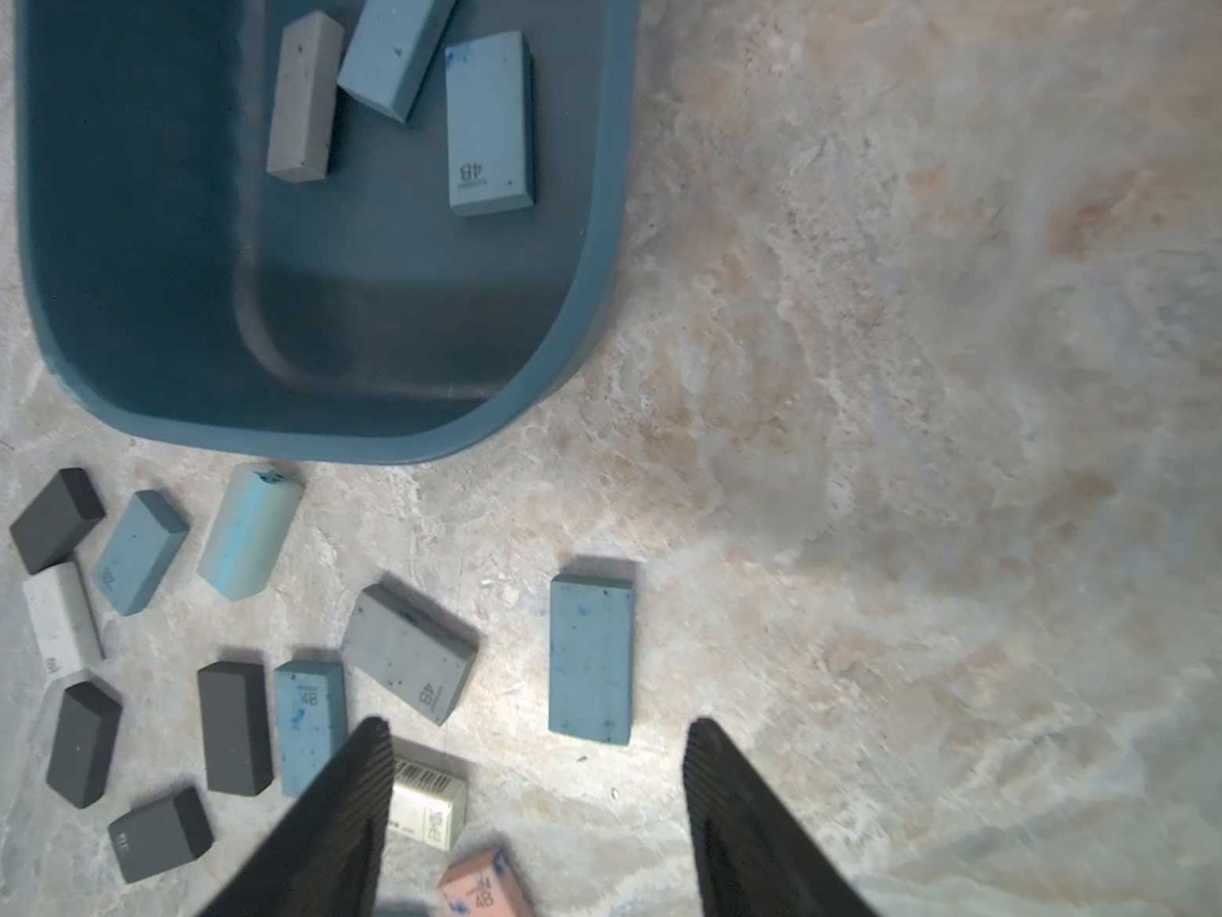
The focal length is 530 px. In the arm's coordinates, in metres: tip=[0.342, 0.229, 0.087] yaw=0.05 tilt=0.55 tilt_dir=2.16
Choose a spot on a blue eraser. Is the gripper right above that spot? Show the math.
Blue eraser: at (593, 657)
Where the gripper would land: (609, 630)
Gap right in the picture ≈ -0.004 m
Gap up in the picture ≈ -0.008 m
Picture right, in the arm's axes = (cos(yaw), sin(yaw)) = (cos(0.05), sin(0.05)) = (0.999, 0.050)
Picture up, in the arm's axes = (-sin(yaw), cos(yaw)) = (-0.050, 0.999)
Move = gap right × picture right + gap up × picture up = -0.004 × (0.999, 0.050) + (-0.008) × (-0.050, 0.999) = (-0.004, -0.008) m
New position = tip + move = (0.342, 0.229) + (-0.004, -0.008) = (0.338, 0.221) m
Distance to move = √((-0.004)² + (-0.008)²) = 0.009 m
Lined up (within 0.02 m)? 0.009 < 0.02, so yes
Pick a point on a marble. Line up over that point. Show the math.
Marble: at (881, 465)
Where the gripper would land: (609, 630)
Gap right in the picture ≈ 0.073 m
Gap up in the picture ≈ 0.047 m
Picture right, in the arm's axes = (cos(yaw), sin(yaw)) = (cos(0.05), sin(0.05)) = (0.999, 0.050)
Picture up, in the arm's axes = (-sin(yaw), cos(yaw)) = (-0.050, 0.999)
Move = gap right × picture right + gap up × picture up = 0.073 × (0.999, 0.050) + 0.047 × (-0.050, 0.999) = (0.071, 0.051) m
New position = tip + move = (0.342, 0.229) + (0.071, 0.051) = (0.413, 0.280) m
Distance to move = √(0.071² + 0.051²) = 0.087 m
Lined up already (within 0.02 m)? 0.087 ≥ 0.02, so no
